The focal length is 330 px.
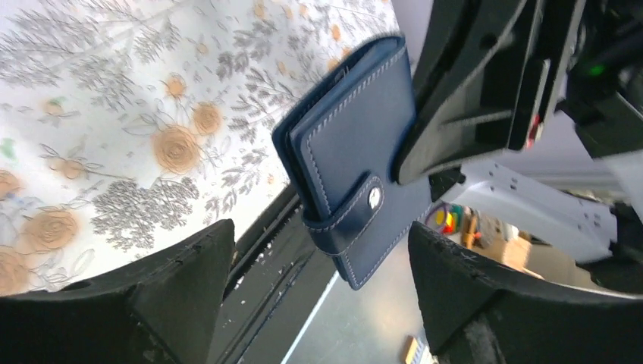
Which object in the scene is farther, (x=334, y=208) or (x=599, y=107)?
(x=599, y=107)

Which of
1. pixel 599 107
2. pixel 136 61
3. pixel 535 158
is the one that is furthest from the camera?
pixel 535 158

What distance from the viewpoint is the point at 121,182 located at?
250 millimetres

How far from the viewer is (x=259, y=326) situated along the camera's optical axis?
1.167 ft

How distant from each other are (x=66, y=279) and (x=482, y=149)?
0.286m

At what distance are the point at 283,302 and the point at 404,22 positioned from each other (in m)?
0.542

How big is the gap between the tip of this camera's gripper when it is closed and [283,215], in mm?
244

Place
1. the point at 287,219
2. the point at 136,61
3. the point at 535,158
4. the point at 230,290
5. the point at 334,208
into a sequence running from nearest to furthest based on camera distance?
the point at 334,208, the point at 136,61, the point at 230,290, the point at 287,219, the point at 535,158

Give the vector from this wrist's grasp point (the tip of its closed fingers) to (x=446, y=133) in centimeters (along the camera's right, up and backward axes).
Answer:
(6.7, 4.6, -2.3)

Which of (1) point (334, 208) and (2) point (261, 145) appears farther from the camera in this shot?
(2) point (261, 145)

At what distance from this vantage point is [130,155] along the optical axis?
0.255m

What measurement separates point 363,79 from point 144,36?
0.747 ft

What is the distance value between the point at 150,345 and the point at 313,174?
0.071 m

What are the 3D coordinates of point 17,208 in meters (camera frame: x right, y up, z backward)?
(-0.194, -0.014, -0.204)

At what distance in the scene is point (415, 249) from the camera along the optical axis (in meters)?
0.135

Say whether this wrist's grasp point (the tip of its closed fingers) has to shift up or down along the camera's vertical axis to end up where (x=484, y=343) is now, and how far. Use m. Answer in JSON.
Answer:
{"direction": "down", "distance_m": 0.020}

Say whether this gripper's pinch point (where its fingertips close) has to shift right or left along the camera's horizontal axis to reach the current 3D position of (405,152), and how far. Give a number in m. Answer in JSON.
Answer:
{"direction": "right", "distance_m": 0.043}

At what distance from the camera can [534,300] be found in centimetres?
6.0

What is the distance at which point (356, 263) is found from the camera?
0.165 metres

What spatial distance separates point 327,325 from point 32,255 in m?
0.341

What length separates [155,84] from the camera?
269mm

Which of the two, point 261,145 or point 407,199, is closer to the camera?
point 407,199

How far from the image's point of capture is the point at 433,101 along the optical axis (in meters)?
0.162

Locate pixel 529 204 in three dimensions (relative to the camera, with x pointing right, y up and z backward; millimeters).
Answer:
(240, -22, -376)

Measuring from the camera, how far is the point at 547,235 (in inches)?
15.30

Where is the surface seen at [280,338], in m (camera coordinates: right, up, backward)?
(-0.050, -0.177, -0.376)

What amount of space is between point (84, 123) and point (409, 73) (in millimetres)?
227
